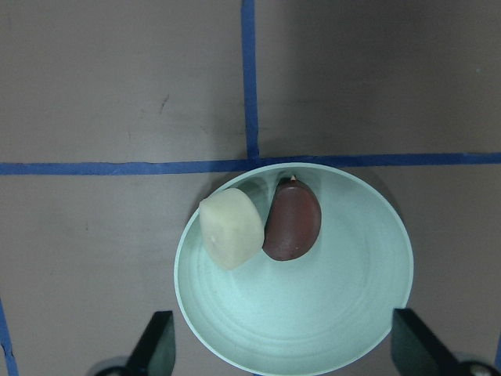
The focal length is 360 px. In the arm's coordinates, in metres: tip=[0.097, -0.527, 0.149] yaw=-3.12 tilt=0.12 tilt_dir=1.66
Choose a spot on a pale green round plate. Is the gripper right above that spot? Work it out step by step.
Pale green round plate: pixel (307, 315)
Where the gripper would land: (268, 227)
Gap right in the image ~ 0.037 m
Gap up in the image ~ -0.102 m
Image right, in the arm's axes = (cos(yaw), sin(yaw)) = (cos(-3.12), sin(-3.12)) = (-1.000, -0.022)
Image up, in the arm's axes = (-sin(yaw), cos(yaw)) = (0.022, -1.000)
Move = gap right * image right + gap up * image up = 0.037 * (-1.000, -0.022) + (-0.102) * (0.022, -1.000) = (-0.039, 0.101) m
New position = tip + move = (0.097, -0.527) + (-0.039, 0.101) = (0.058, -0.426) m
Length of the move = sqrt((-0.039)**2 + 0.101**2) = 0.108 m
Lined up (within 0.02 m)? 0.108 >= 0.02, so no
